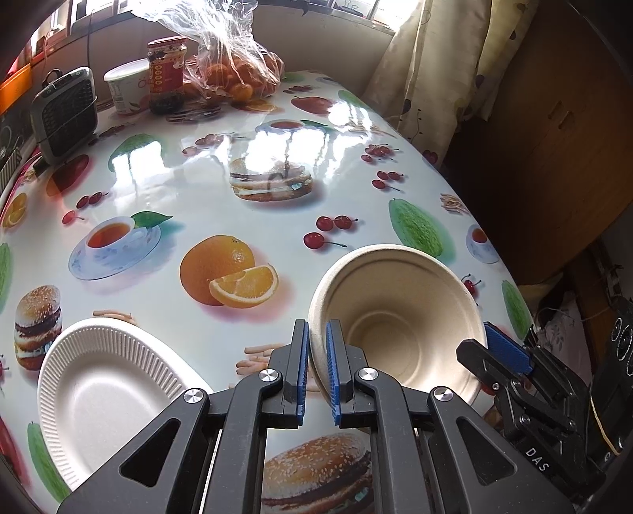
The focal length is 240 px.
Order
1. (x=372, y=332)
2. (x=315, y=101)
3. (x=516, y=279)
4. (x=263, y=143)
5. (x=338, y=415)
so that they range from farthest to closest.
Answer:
(x=516, y=279) → (x=315, y=101) → (x=263, y=143) → (x=372, y=332) → (x=338, y=415)

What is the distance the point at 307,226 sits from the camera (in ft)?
0.765

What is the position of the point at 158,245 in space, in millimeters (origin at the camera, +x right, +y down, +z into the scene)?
(-138, -17, 182)

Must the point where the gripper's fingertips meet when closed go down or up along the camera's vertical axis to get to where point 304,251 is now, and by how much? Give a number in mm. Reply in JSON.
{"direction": "up", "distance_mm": 47}

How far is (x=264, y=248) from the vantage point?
0.685 feet

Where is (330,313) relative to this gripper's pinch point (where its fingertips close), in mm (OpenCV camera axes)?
(10, -5, 18)

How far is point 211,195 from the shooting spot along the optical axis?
0.223 m

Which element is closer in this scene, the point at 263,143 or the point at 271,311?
the point at 271,311

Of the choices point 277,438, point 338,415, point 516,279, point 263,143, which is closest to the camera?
point 338,415

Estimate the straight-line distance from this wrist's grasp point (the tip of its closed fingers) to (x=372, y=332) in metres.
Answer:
0.063

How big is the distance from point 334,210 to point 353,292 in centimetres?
12.0

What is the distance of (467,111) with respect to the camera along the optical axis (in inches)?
25.92

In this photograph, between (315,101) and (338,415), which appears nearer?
(338,415)

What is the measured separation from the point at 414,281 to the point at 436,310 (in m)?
0.030

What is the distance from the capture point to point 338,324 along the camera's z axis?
0.117m

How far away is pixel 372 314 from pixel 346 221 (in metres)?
0.113

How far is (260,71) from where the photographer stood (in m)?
0.317

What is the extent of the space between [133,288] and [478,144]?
1109 millimetres

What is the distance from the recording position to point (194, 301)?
0.169m

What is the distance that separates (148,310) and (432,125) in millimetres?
655

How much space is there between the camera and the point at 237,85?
0.311 metres

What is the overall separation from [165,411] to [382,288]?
153 millimetres

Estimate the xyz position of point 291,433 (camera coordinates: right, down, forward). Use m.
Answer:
(-0.016, 0.117, 0.140)

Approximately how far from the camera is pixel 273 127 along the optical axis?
12.43 inches

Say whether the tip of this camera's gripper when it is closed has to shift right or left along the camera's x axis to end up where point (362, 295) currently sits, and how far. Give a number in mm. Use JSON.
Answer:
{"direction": "right", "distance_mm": 33}

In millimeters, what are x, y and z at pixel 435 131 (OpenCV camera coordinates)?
(301, -336, 488)

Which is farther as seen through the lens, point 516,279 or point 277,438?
point 516,279
